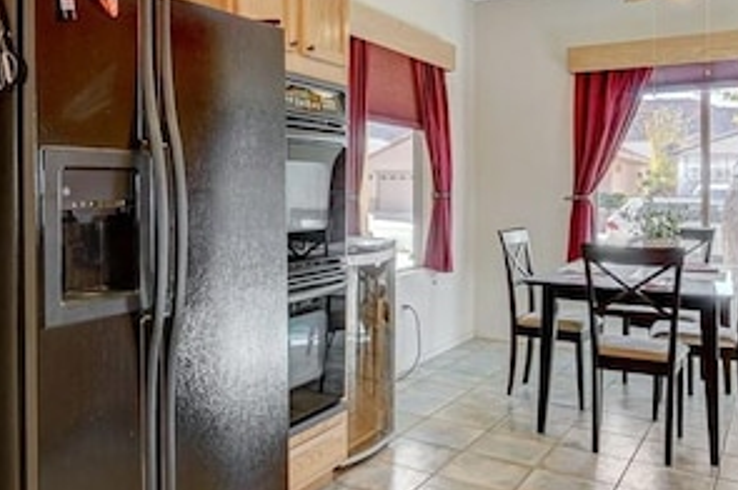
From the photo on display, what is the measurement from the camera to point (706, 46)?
5.05 metres

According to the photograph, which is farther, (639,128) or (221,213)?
(639,128)

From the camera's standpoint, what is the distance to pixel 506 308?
584 cm

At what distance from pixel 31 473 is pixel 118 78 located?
0.86 meters

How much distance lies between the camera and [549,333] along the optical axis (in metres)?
3.73

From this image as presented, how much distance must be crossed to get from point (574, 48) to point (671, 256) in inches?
101

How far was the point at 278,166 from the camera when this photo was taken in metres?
2.14

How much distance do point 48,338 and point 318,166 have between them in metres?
1.57

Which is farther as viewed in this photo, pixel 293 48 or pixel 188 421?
pixel 293 48

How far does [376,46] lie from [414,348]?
6.68 feet

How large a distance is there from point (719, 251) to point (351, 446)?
3260 millimetres

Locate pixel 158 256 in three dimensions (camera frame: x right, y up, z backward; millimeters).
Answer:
(-503, -24, -1674)

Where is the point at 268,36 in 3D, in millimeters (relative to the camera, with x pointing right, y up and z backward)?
(-303, 621, -2092)

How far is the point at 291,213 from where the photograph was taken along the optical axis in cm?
270

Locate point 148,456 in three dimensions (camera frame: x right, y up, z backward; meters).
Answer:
(-0.53, -0.50, -1.72)

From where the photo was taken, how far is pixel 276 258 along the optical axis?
215 centimetres

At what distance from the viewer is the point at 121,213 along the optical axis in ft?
5.39

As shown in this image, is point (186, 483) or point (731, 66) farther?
point (731, 66)

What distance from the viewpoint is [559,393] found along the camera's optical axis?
4.53 metres

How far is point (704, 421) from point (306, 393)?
7.82 ft

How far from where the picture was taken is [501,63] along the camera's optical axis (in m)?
5.79

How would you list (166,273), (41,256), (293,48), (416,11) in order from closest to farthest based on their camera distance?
(41,256) → (166,273) → (293,48) → (416,11)

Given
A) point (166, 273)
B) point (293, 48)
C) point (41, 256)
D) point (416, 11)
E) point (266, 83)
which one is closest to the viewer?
point (41, 256)
